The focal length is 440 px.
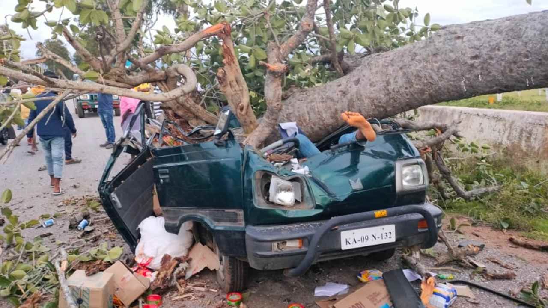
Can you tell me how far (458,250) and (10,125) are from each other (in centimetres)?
388

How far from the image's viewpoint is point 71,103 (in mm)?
30219

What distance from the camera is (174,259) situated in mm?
3641

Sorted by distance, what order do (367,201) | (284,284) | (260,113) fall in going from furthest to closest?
(260,113)
(284,284)
(367,201)

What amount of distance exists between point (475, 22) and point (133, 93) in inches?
109

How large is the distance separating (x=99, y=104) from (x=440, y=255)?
864 cm

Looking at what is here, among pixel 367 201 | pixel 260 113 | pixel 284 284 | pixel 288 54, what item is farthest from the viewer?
pixel 260 113

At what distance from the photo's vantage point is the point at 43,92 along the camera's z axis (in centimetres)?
600

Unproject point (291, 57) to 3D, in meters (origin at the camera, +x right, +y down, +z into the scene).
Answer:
(0.20, -1.10, 4.92)

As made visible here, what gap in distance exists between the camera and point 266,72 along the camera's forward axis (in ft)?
16.4

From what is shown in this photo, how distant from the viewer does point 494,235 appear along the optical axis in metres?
4.42

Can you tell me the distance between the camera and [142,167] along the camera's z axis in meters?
3.94

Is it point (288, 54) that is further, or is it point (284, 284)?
point (288, 54)

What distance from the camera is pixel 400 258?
389cm

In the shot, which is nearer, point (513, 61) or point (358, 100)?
point (513, 61)

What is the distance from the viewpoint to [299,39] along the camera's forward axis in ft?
13.9

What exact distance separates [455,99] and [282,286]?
207cm

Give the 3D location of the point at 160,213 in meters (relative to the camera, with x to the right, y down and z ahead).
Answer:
(-1.08, 0.56, 4.13)

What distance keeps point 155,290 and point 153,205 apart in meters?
0.95

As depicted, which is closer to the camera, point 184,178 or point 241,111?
point 184,178

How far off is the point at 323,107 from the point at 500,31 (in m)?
1.71

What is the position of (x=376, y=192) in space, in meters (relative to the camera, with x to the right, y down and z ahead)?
(0.69, 0.26, 2.93)

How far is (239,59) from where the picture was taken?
5.08 meters
